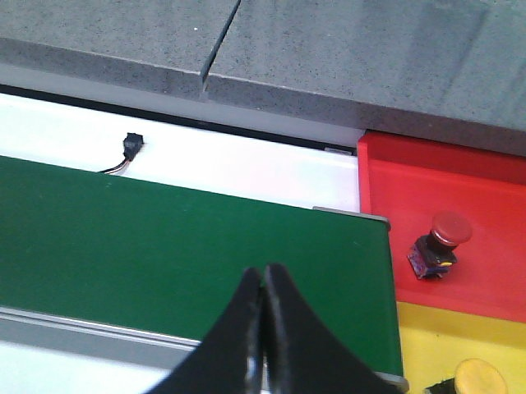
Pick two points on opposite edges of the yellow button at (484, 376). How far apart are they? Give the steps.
Physical span ≈ 3.4 cm
Opposite edges: (454, 376), (501, 376)
Span in the image = 501 - 454 = 47 px
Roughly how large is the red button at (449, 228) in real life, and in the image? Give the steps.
Physical span ≈ 3.8 cm
Opposite edges: (431, 228), (471, 228)
Span in the image = 471 - 431 = 40 px
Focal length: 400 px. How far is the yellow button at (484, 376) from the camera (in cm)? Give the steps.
Distance from the camera = focal length · physical span / span in the image = 400 · 3.4 / 47 = 28.9 cm
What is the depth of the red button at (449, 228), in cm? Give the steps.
Distance from the camera = focal length · physical span / span in the image = 400 · 3.8 / 40 = 38.0 cm
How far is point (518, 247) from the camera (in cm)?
48.8
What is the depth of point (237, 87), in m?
0.51
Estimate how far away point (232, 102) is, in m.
0.53
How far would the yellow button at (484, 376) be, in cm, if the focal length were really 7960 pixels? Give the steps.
Distance from the camera = focal length · physical span / span in the image = 7960 · 3.4 / 47 = 575.8 cm
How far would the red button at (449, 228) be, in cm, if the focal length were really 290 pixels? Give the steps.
Distance from the camera = focal length · physical span / span in the image = 290 · 3.8 / 40 = 27.6 cm
